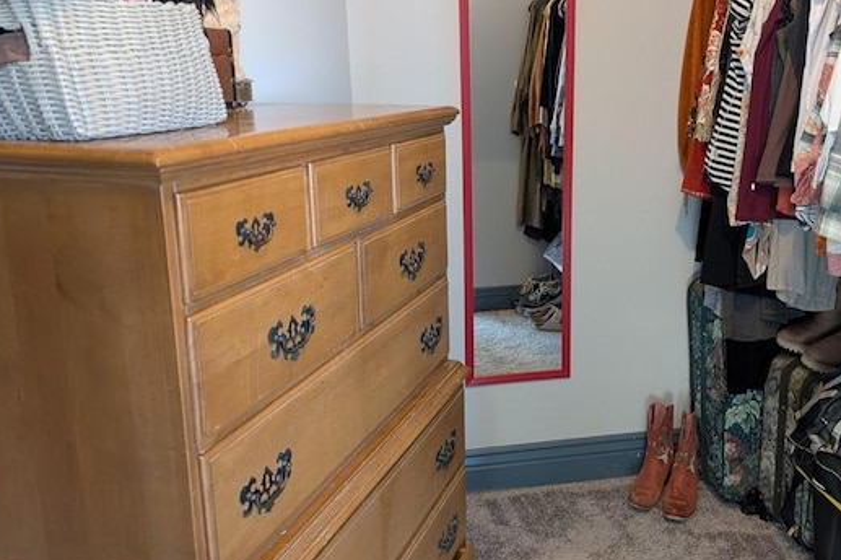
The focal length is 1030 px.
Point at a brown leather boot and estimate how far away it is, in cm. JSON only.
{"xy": [684, 472], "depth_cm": 300.7}
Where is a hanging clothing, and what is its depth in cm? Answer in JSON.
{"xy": [697, 46], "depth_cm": 289.8}
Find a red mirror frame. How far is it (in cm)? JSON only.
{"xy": [469, 161], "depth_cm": 288.7}
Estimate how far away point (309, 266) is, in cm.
167.6
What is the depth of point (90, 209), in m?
1.421
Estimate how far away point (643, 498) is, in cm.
295.0
